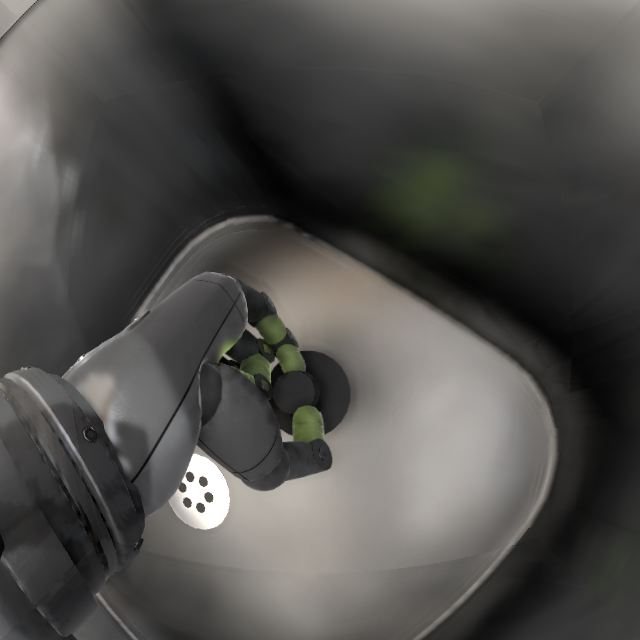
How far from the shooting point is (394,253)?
0.198 m

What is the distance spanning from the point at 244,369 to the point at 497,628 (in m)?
0.214

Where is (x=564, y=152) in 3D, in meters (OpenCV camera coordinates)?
(0.066, -0.045, 0.061)

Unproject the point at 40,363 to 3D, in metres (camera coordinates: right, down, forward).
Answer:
(-0.260, 0.040, 0.218)

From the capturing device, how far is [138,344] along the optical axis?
80mm

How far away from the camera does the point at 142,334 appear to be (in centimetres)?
8.5

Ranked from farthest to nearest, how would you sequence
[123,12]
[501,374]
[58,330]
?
[58,330] → [501,374] → [123,12]

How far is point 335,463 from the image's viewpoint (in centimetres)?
21.3

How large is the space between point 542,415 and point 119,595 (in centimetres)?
44.5

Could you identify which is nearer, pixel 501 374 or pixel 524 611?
pixel 524 611

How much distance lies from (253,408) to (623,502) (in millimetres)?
177

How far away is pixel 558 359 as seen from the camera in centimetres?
15.0

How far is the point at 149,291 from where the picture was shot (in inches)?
11.66

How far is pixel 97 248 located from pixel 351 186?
0.214 m

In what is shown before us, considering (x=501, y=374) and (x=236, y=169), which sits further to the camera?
(x=236, y=169)

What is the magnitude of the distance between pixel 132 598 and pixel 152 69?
0.460 m

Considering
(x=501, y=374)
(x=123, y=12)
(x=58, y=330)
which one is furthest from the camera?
(x=58, y=330)

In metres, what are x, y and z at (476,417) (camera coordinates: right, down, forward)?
(0.109, 0.068, 0.199)

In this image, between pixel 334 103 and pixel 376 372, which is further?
pixel 376 372

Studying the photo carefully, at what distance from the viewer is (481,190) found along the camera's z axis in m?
0.099

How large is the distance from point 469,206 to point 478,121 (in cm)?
4.2

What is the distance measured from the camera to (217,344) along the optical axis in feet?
0.347

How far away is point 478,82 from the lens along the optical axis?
0.203ft
